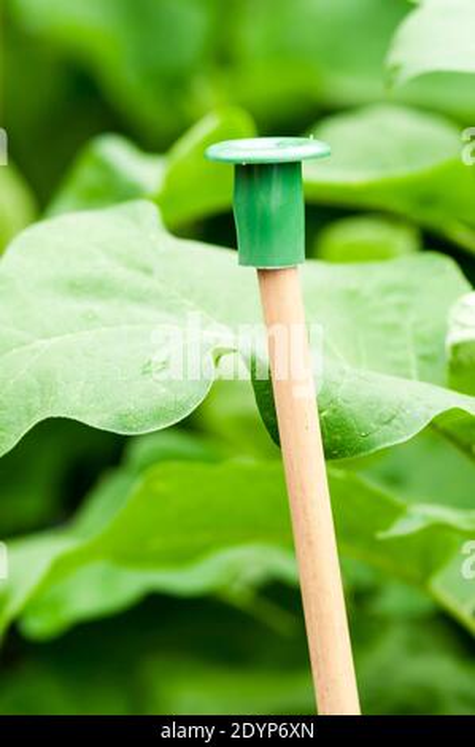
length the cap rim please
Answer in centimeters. 2.6
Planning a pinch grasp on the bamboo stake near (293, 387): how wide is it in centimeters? 0.8
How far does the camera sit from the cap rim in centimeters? 47.3
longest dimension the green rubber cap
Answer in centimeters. 2.8
